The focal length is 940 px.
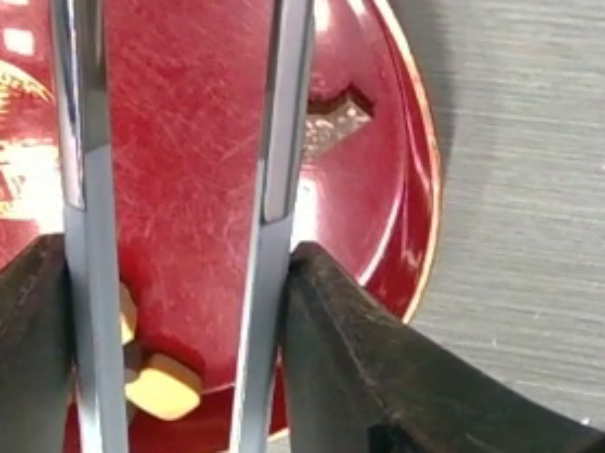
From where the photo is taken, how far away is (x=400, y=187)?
0.985ft

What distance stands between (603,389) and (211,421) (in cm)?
14.6

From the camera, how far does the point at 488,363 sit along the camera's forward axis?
1.170 ft

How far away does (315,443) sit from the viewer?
107mm

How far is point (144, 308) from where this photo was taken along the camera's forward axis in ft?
1.173

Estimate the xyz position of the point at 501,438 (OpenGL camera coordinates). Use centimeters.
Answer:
(1.5, -1.6, -7.5)

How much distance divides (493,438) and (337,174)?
9.02 inches

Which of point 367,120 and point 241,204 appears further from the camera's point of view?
point 241,204

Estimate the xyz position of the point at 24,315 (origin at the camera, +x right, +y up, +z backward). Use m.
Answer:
(-0.032, -0.010, -0.105)

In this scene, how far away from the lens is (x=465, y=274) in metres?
0.328

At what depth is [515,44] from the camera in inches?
10.48

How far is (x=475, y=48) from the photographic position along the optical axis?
0.882 ft

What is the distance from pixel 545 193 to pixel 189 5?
0.124m

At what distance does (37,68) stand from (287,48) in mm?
189

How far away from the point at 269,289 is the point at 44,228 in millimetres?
222

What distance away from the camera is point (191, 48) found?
10.92 inches

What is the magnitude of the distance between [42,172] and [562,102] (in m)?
0.170

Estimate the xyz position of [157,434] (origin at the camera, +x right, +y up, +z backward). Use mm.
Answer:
(-60, -84, -385)

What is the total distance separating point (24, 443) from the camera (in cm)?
9.9
